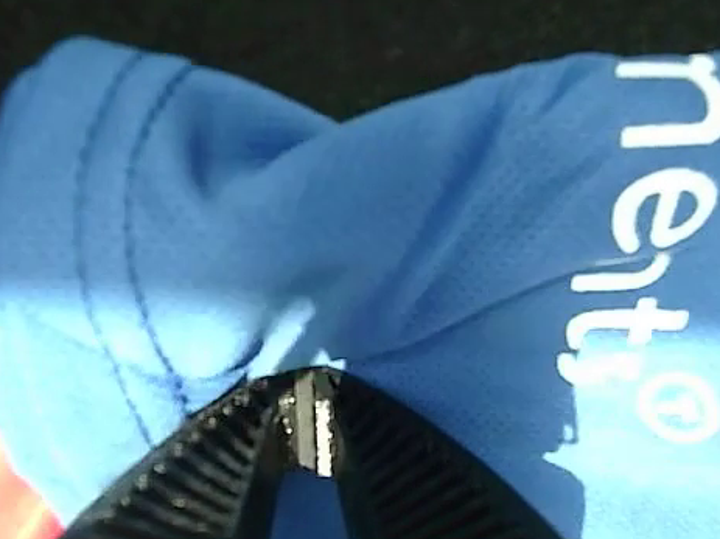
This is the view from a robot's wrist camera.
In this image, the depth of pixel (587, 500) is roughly 13.2 cm.
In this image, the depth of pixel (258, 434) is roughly 10.7 cm.
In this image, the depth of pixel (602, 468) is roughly 13.1 cm.
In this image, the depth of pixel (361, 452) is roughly 10.4 cm.
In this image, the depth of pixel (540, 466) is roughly 13.1 cm.
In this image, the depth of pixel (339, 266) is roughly 11.7 cm.
